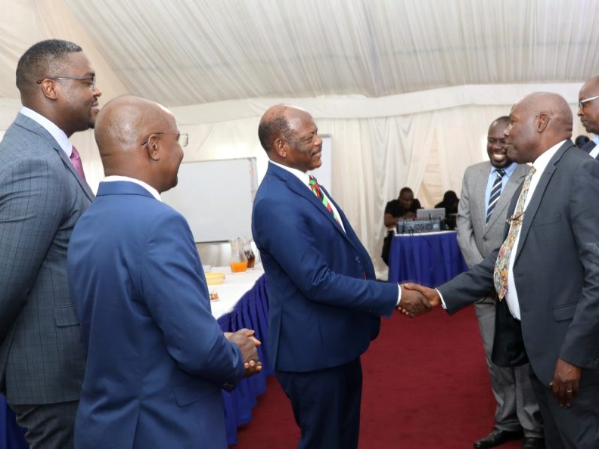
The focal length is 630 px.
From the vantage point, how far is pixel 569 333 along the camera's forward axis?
2116 mm

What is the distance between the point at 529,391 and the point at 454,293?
3.22 feet

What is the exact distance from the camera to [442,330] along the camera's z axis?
657 centimetres

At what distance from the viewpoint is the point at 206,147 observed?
35.9 ft

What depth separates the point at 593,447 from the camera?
2182 millimetres

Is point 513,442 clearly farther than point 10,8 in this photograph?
No

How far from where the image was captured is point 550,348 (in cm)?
220

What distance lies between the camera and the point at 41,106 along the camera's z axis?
2084 millimetres

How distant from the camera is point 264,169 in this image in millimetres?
10714

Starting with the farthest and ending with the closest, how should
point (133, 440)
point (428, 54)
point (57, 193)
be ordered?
point (428, 54)
point (57, 193)
point (133, 440)

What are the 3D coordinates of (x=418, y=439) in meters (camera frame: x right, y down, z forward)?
(0.71, 1.29, 3.78)

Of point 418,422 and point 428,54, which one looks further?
point 428,54

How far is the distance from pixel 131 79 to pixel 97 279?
910cm

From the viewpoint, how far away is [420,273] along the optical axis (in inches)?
307

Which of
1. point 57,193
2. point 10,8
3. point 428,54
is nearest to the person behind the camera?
point 57,193

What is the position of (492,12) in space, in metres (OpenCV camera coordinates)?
(2.61, -2.87, 8.46)

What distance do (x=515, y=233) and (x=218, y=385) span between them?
1290 mm

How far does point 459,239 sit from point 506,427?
3.90ft

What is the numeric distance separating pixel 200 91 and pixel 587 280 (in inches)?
362

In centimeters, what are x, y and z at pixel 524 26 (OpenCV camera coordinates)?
(314, -276, 871)

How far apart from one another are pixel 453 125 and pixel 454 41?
1618 mm

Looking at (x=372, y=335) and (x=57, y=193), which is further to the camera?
(x=372, y=335)

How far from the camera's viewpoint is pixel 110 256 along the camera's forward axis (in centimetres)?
154
